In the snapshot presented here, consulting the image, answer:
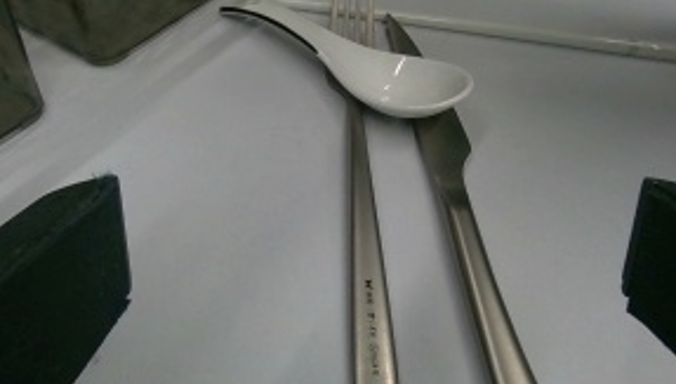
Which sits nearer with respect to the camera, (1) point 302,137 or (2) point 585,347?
(2) point 585,347

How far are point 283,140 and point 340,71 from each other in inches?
1.56

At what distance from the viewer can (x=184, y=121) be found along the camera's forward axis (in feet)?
0.675

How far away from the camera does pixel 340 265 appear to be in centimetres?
17.3

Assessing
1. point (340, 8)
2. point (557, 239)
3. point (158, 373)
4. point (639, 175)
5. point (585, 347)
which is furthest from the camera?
point (340, 8)

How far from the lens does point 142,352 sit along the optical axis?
0.147 m

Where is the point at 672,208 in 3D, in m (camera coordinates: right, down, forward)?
(0.047, 0.002, 0.073)

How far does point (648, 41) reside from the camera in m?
0.289

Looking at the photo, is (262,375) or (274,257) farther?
(274,257)

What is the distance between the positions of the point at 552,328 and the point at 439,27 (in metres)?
0.170

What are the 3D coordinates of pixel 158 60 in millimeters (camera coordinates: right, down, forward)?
(-82, -60, 228)

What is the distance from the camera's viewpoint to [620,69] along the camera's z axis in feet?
0.879

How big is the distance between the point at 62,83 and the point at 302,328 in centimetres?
14.7

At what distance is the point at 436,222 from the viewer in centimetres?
18.9

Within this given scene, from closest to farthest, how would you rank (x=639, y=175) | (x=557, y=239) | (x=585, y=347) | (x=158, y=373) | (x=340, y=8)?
(x=158, y=373), (x=585, y=347), (x=557, y=239), (x=639, y=175), (x=340, y=8)

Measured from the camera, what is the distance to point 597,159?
0.725 ft

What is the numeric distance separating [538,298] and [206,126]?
0.139m

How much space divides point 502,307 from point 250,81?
0.458ft

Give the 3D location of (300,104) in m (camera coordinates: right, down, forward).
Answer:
(-0.017, -0.038, 0.220)

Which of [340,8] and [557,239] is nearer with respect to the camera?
[557,239]

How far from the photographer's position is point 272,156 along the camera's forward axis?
0.656 ft

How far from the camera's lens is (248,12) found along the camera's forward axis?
0.794ft

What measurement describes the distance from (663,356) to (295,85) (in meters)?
0.170
